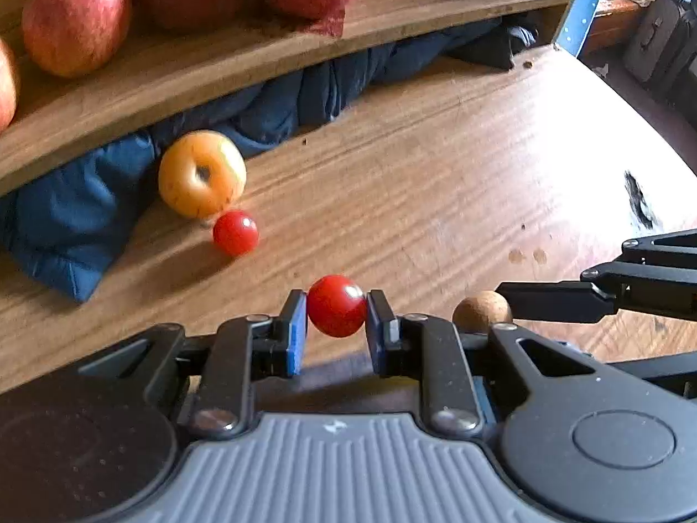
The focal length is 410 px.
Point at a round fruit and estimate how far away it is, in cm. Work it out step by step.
Location: (202, 175)
Edges: (163, 200), (238, 151)
Size in pixels = sqrt((238 - 163)^2 + (200 - 151)^2) = 90 px
Actual size: about 4.7 cm
Distance = focal length * actual size / size in pixels = 410 * 4.7 / 90 = 21.4 cm
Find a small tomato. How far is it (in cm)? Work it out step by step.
Location: (235, 233)
Edges: (222, 215), (249, 252)
Size in pixels = sqrt((249 - 222)^2 + (252 - 215)^2) = 46 px
Actual size: about 2.4 cm
Distance = focal length * actual size / size in pixels = 410 * 2.4 / 46 = 21.4 cm
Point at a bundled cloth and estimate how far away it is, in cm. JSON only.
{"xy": [72, 200], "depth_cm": 18.1}
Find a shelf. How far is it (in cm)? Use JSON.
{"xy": [443, 0], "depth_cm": 25.7}
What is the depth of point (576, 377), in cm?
6.2
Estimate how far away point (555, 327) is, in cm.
19.9
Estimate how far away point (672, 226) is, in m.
0.244
